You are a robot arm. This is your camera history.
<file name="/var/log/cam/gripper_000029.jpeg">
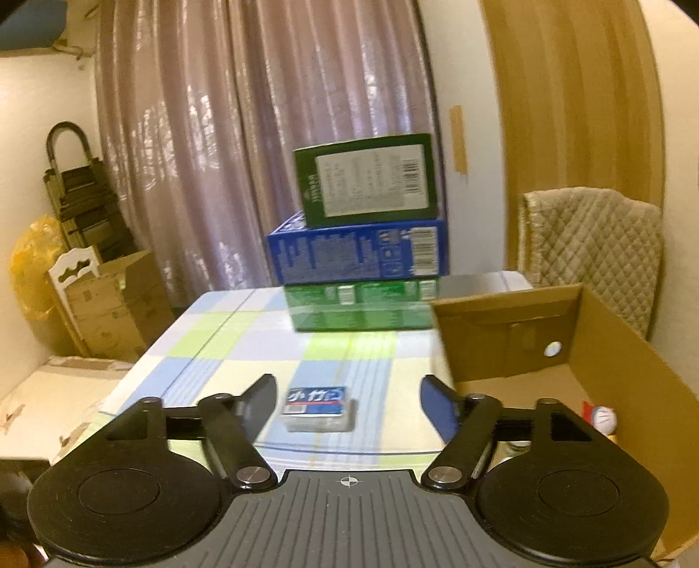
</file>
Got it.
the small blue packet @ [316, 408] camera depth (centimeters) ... 37
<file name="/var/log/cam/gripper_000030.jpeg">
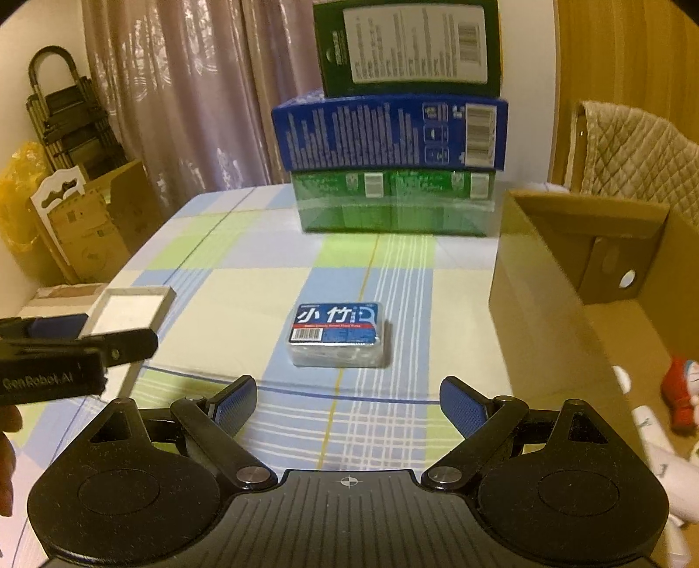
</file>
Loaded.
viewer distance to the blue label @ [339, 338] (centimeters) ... 27
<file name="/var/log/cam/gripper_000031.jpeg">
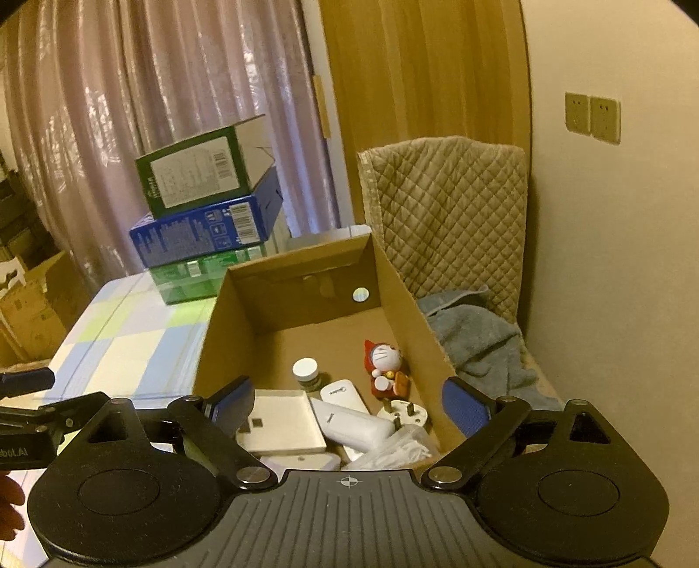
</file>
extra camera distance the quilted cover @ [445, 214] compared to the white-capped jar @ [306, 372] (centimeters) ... 33
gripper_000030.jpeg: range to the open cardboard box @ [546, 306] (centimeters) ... 17
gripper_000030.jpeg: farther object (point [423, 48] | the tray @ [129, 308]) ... point [423, 48]
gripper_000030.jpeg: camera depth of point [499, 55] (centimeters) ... 25
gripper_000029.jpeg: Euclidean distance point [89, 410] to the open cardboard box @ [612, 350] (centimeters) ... 137
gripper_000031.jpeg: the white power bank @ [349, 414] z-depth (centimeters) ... 32
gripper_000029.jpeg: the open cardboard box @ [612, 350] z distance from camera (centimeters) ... 28
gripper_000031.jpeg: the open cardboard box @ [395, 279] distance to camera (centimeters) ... 36
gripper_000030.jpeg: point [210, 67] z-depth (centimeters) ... 108
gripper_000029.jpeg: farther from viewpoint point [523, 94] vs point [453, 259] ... point [453, 259]
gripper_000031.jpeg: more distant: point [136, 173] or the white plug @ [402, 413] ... point [136, 173]
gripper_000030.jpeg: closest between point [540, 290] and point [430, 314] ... point [540, 290]
